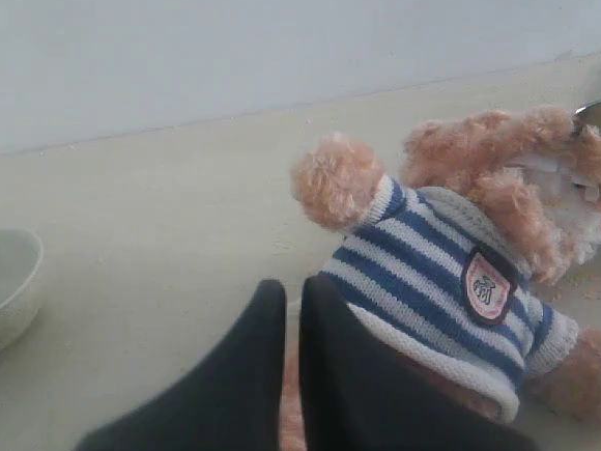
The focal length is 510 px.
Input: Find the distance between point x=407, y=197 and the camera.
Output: approximately 276 millimeters
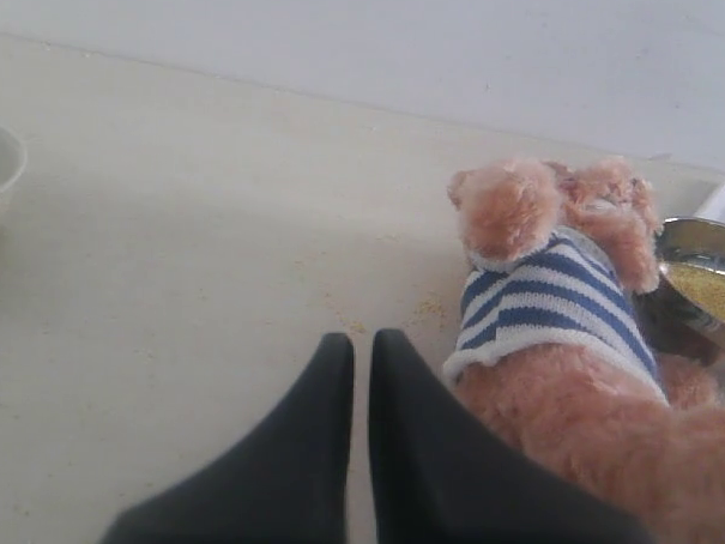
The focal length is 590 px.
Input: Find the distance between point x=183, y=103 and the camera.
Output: approximately 585 millimeters
